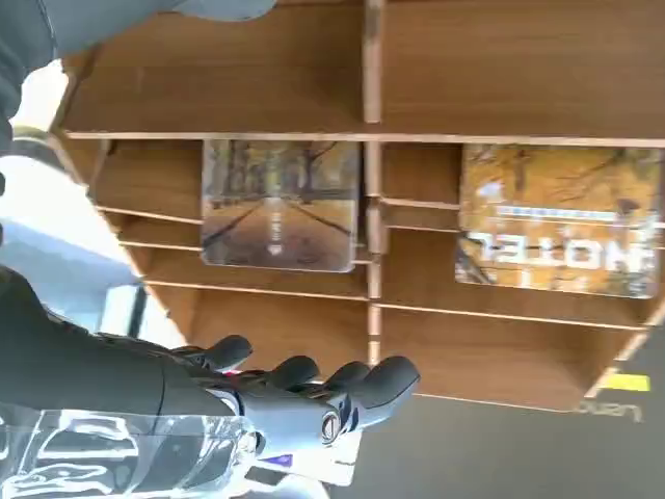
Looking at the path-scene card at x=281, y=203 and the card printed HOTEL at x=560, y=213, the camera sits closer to the card printed HOTEL.
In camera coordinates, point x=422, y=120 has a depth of 0.133 m.
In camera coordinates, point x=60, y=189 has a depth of 0.324 m.
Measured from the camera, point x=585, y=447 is 0.339 m away.
